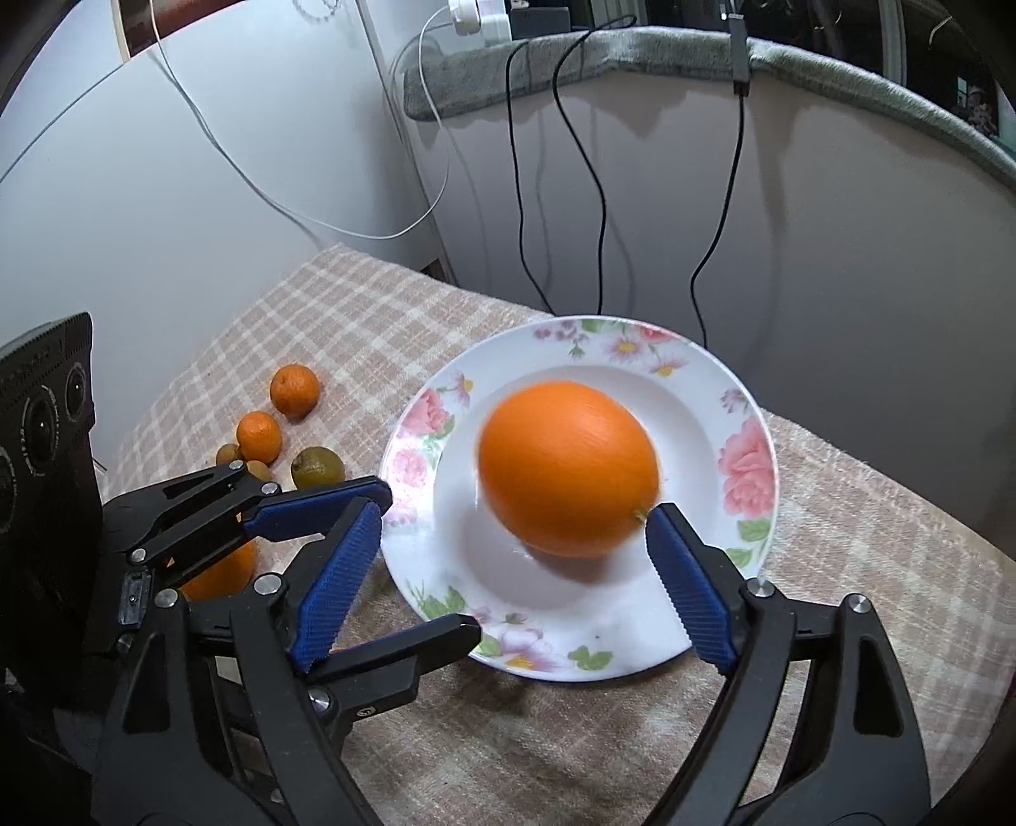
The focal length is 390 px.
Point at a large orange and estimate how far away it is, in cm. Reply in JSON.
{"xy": [569, 467], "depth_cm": 11.6}
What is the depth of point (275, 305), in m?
0.389
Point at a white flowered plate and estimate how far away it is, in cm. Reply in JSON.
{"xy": [750, 458], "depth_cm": 14.6}
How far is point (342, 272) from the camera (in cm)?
39.2
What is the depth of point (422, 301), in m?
0.311
